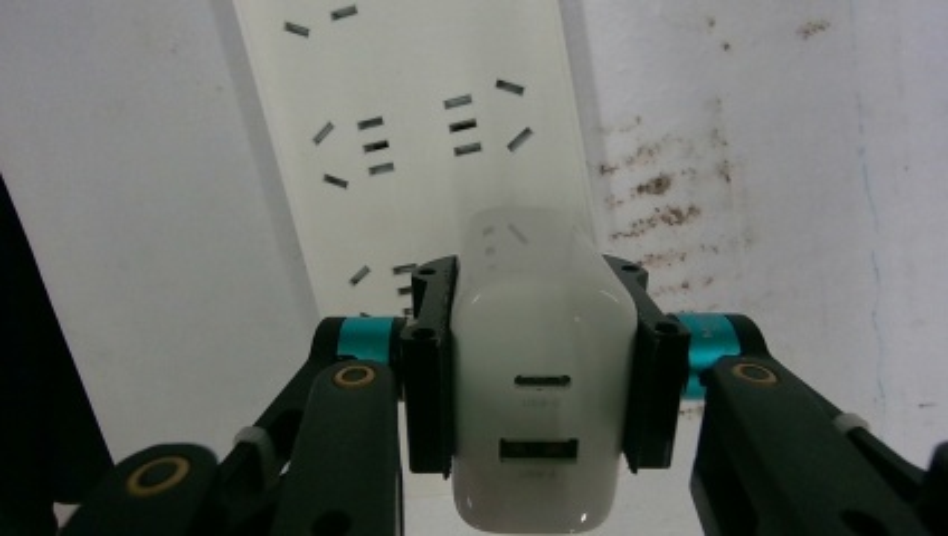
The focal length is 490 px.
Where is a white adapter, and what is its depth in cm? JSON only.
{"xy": [544, 307], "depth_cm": 7.6}
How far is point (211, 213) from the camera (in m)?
0.18
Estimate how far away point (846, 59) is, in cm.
13.9
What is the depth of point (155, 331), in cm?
19.5
